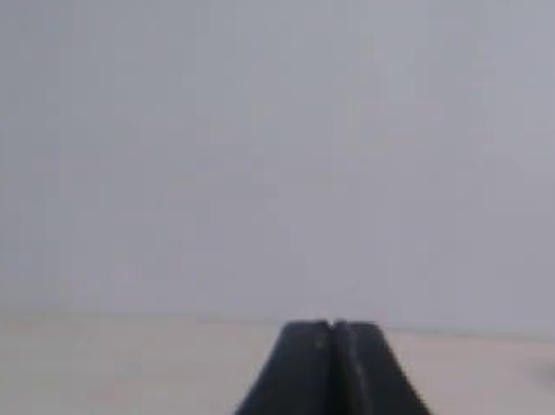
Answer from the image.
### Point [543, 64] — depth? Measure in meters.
0.632m

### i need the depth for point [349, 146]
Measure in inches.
26.4in

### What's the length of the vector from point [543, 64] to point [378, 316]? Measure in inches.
9.8in

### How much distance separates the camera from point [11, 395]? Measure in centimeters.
61.9cm

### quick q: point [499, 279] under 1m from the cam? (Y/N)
Y

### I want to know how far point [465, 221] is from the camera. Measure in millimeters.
680mm

